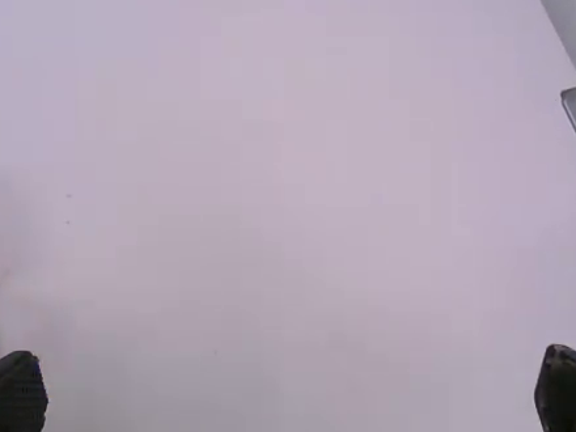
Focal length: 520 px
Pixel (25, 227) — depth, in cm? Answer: 20.9 cm
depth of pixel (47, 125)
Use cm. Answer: 22.2 cm
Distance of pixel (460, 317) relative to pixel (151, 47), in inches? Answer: 8.3 in
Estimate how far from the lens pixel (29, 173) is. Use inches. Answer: 8.4 in
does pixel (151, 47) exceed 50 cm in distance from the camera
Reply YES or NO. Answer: NO
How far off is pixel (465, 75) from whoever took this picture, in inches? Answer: 12.6 in
